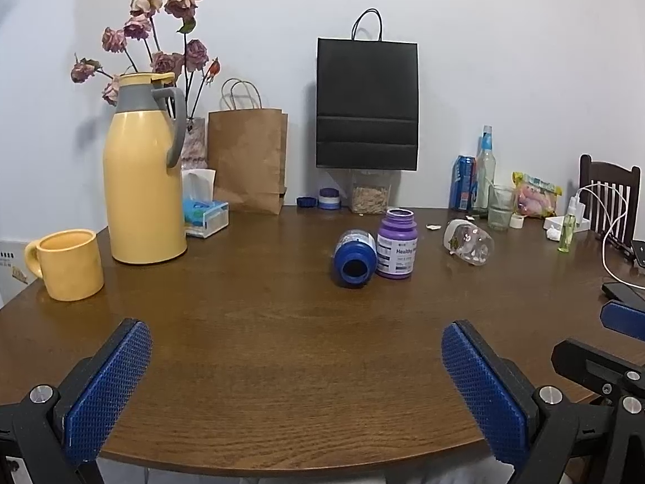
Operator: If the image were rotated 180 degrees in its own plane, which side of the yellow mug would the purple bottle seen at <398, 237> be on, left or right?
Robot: Left.
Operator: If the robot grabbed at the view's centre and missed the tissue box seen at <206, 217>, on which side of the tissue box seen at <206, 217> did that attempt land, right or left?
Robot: Right.
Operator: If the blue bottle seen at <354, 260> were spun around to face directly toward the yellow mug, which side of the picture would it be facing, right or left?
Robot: Left.
